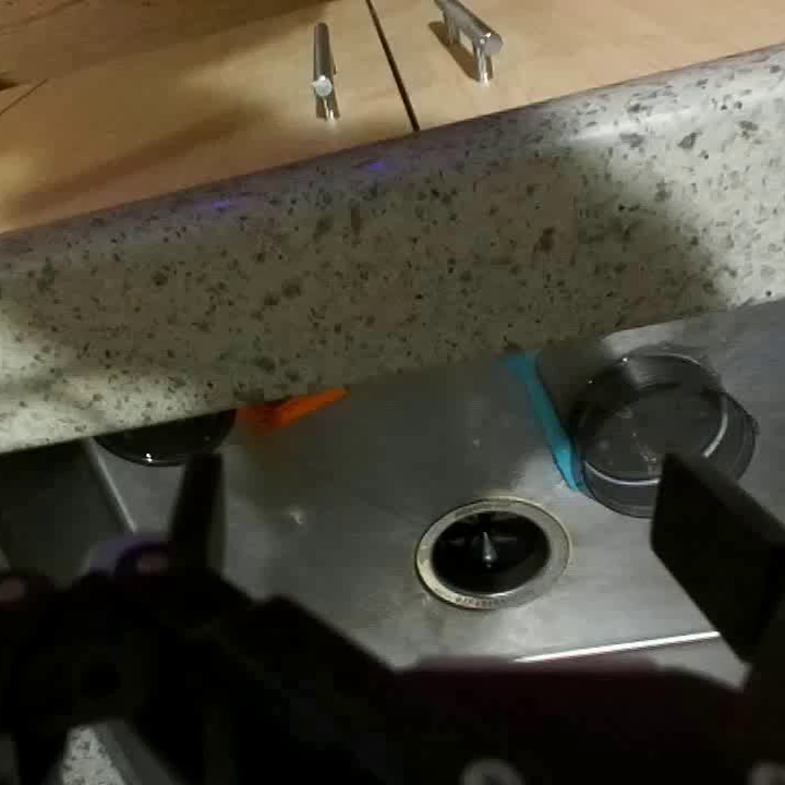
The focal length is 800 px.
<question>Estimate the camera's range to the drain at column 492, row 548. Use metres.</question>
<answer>0.613 metres</answer>
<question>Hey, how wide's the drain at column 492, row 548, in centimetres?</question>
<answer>11.5 centimetres</answer>
